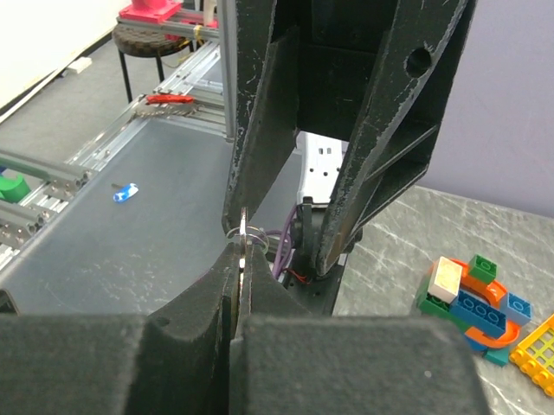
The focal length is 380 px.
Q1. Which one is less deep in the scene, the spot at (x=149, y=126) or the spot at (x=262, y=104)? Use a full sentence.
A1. Checking the spot at (x=149, y=126) against the spot at (x=262, y=104), the one with less depth is the spot at (x=262, y=104).

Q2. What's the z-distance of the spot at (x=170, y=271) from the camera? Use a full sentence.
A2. The distance from the camera to the spot at (x=170, y=271) is 57.7 centimetres.

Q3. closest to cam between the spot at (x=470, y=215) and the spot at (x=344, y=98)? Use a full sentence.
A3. Between the spot at (x=344, y=98) and the spot at (x=470, y=215), the nearer to the camera turns out to be the spot at (x=344, y=98).

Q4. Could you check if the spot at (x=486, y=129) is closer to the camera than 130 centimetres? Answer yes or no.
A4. yes

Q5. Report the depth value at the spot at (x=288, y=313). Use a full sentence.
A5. The z-distance from the camera to the spot at (x=288, y=313) is 8.0 centimetres.

